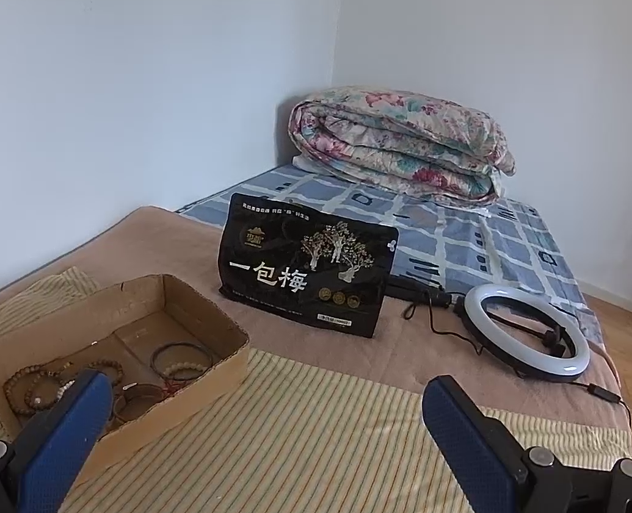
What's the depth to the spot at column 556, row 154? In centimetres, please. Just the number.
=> 135.5
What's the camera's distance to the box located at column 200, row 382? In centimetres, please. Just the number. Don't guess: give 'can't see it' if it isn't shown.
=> 31.8
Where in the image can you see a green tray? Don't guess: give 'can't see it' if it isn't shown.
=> can't see it
